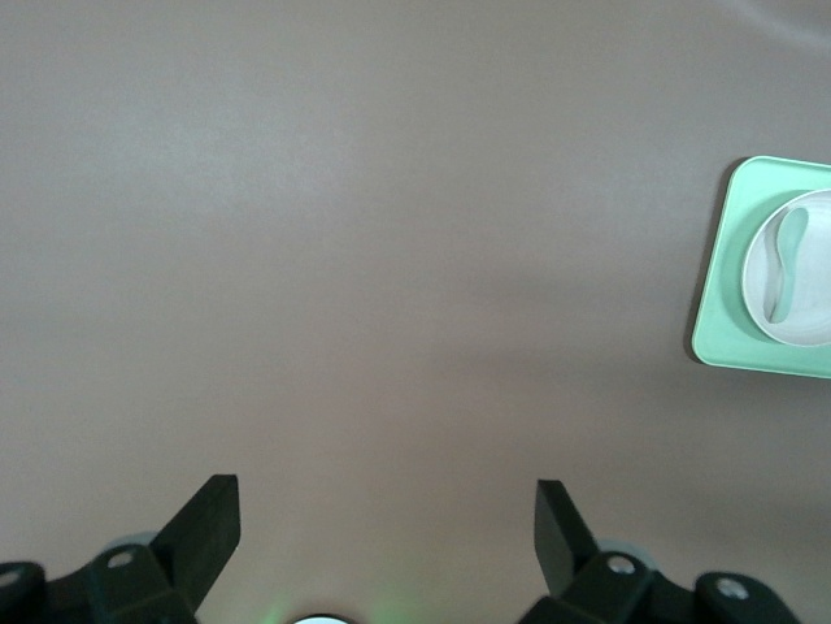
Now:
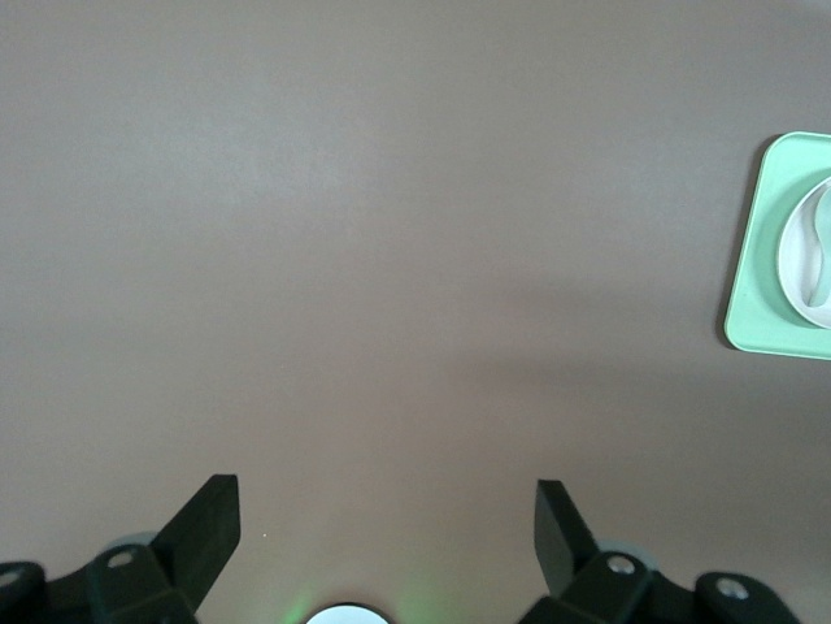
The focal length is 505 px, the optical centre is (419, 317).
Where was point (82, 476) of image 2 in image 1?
[45, 490]
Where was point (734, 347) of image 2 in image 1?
[700, 361]
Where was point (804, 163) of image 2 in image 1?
[768, 185]
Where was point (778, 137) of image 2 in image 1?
[745, 159]
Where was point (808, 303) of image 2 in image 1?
[769, 320]
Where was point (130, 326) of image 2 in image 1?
[98, 337]
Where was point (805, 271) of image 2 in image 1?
[768, 288]
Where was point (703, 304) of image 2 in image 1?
[672, 319]
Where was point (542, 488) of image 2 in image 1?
on the gripper
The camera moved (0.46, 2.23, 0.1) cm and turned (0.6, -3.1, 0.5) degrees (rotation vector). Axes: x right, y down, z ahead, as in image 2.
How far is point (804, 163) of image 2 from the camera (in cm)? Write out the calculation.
In image 1: (768, 185)
Lens distortion: small
Corrected for the turn = (768, 185) rotated by (-0.6, 3.1, -0.5) degrees = (808, 182)
Shift in y = 182 - 163 = 19 px
Pixels from centre = 182 - 317 = -135 px
Depth = (focal length * move down - pixels from centre * move ahead) / shift = (505 * 2.23 - (-135) * 0.1) / 19 = (1126.15 - (-13.5)) / 19 = 1139.65 / 19 = 60.0 cm
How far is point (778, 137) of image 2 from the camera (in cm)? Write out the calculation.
In image 1: (745, 159)
Lens distortion: small
Corrected for the turn = (745, 159) rotated by (-0.6, 3.1, -0.5) degrees = (783, 156)
Shift in y = 156 - 137 = 19 px
Pixels from centre = 156 - 317 = -161 px
Depth = (focal length * move down - pixels from centre * move ahead) / shift = (505 * 2.23 - (-161) * 0.1) / 19 = (1126.15 - (-16.1)) / 19 = 1142.25 / 19 = 60.1 cm
